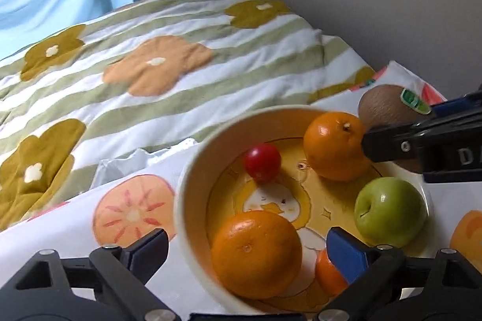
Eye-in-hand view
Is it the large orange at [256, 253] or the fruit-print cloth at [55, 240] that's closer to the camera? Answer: The large orange.
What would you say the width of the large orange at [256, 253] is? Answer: Around 5.7 centimeters, I'd say.
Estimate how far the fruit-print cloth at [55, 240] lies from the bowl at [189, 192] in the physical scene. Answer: Roughly 14.0 centimeters in a straight line.
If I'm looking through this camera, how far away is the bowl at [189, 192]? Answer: Roughly 22.1 centimeters from the viewpoint.
